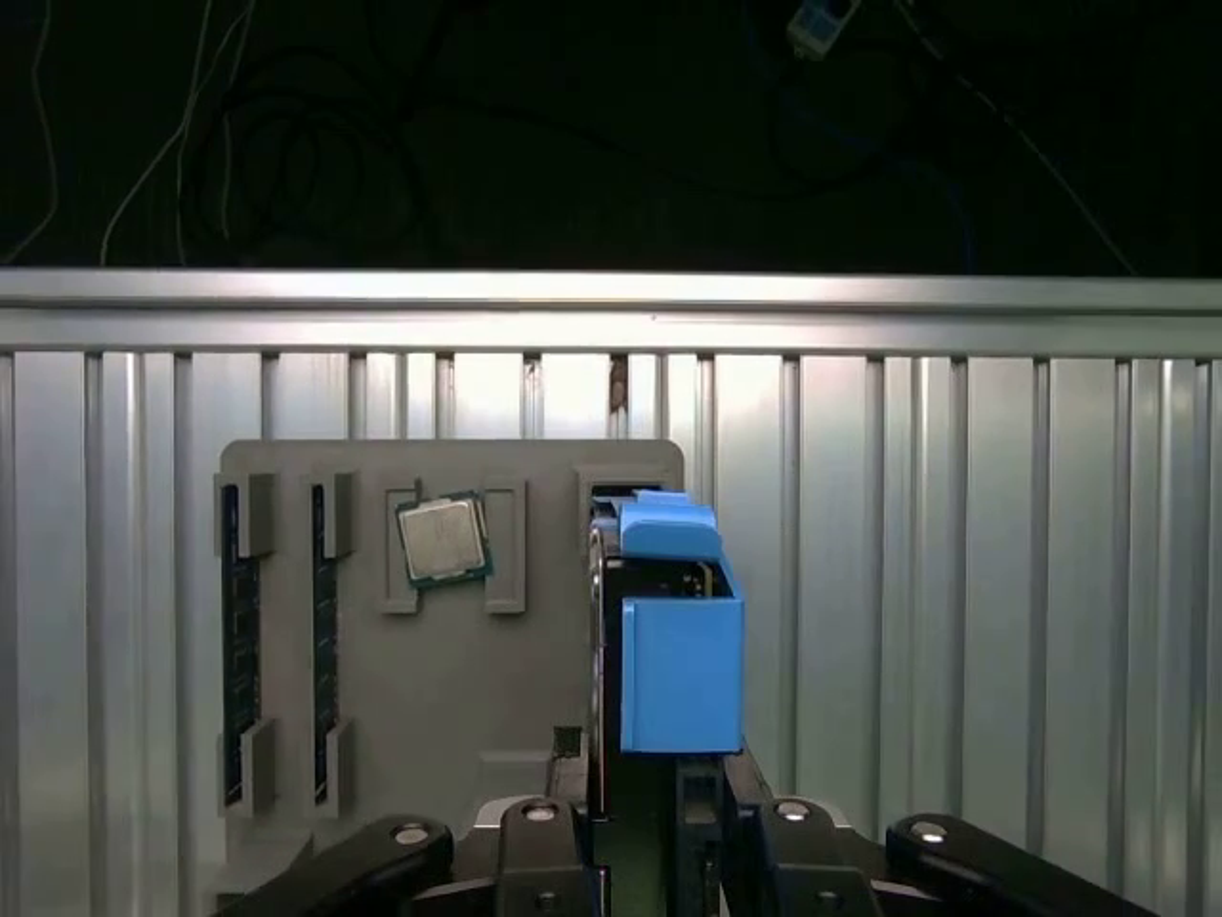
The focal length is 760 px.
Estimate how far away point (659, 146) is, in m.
1.139
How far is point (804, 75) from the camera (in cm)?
114.5
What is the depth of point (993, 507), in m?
0.354
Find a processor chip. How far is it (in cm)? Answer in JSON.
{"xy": [443, 533], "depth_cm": 32.6}
